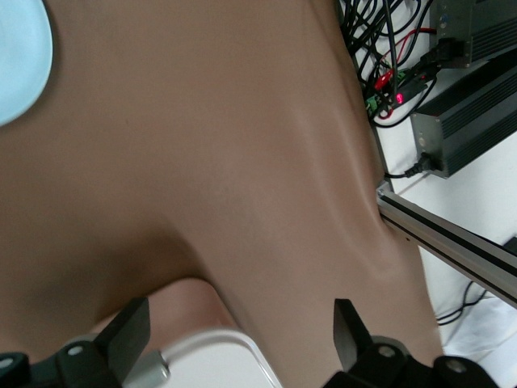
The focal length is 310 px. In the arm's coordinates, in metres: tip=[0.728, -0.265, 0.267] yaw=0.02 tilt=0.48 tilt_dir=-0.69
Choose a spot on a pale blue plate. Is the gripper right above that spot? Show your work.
Pale blue plate: at (26, 35)
Spot straight below the gripper: (173, 171)
Error right in the image ≈ -0.117 m
Error up in the image ≈ 0.151 m
Image right, in the arm's axes = (cos(yaw), sin(yaw)) = (cos(0.02), sin(0.02)) = (1.000, 0.020)
Image up, in the arm's axes = (-sin(yaw), cos(yaw)) = (-0.020, 1.000)
Move = error right × image right + error up × image up = -0.117 × (1.000, 0.020) + 0.151 × (-0.020, 1.000) = (-0.120, 0.149) m
New position = tip + move = (0.728, -0.265) + (-0.120, 0.149) = (0.608, -0.116) m
Distance to move = √((-0.120)² + 0.149²) = 0.191 m
Lined up (within 0.02 m)? 0.191 ≥ 0.02, so no
